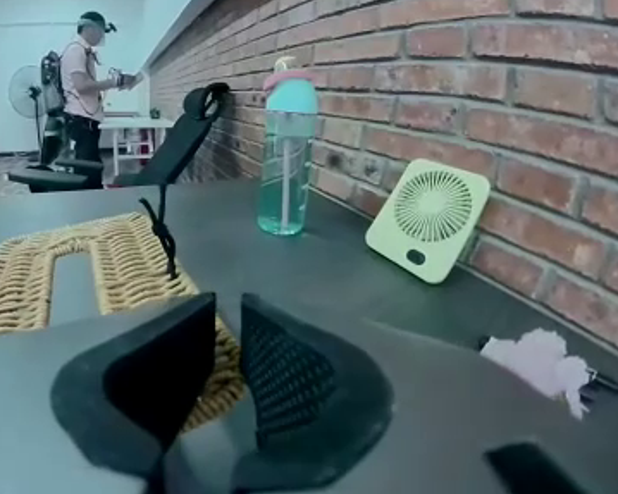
[request] I need to know which of point (460, 55) and point (319, 76) is farther from the camera.
(A) point (460, 55)
(B) point (319, 76)
[reply] B
[request] In this image, which is closer: point (326, 12) or point (95, 121)?
(A) point (95, 121)
(B) point (326, 12)
[reply] B
[request] What's the depth of point (389, 269) in this frame?
(A) 39.2 centimetres
(B) 68.8 centimetres
[reply] A
[request] What's the depth of point (186, 26) in this frame?
(A) 111.9 centimetres
(B) 237.8 centimetres
[reply] A
[request] I want to know how far point (417, 271) is from the camera.
(A) 37.6 centimetres
(B) 58.7 centimetres
(C) 91.7 centimetres
[reply] A
